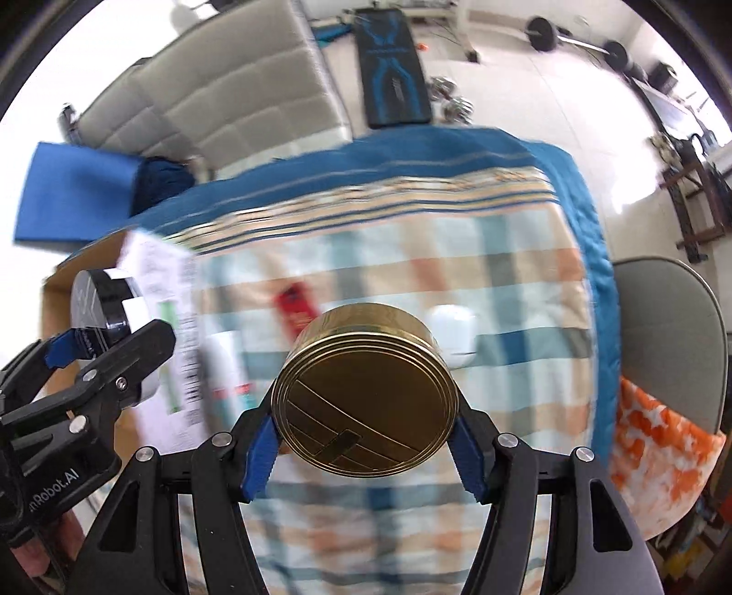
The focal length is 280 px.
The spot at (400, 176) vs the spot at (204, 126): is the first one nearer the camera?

yes

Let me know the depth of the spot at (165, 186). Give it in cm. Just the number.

61.0

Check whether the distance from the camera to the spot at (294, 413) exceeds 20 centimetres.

no

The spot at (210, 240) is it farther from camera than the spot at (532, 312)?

yes

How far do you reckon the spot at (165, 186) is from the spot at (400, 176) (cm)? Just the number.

74.2

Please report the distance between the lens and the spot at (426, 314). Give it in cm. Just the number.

25.5

